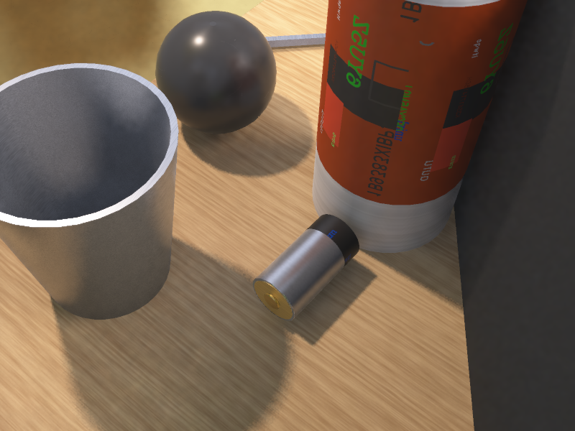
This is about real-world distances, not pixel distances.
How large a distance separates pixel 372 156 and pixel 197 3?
168.0 centimetres

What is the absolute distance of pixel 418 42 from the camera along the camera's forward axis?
248 mm

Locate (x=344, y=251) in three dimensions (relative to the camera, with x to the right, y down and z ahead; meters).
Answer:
(0.027, 0.017, 0.330)

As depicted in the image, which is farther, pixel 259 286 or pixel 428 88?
pixel 259 286

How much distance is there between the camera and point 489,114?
314 mm

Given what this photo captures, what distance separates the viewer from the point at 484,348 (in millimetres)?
293

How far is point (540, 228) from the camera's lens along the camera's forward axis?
0.235 m

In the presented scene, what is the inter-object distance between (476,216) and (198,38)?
0.164 m

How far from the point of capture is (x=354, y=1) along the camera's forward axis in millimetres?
251

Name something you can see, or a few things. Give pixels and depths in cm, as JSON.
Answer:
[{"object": "ball", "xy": [216, 72], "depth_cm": 35.1}, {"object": "battery", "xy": [306, 266], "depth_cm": 31.9}]

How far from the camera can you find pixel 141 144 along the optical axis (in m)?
0.317

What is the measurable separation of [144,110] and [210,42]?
0.070m

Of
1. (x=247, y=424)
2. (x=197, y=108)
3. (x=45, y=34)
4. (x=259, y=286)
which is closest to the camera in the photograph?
(x=247, y=424)

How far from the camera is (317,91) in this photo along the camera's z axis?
1.396ft

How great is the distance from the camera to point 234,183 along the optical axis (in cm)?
38.0

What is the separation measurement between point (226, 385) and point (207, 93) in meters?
0.147

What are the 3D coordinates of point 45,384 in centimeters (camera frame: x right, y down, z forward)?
(-10.7, 7.5, 30.8)

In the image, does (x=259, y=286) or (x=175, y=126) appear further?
(x=259, y=286)
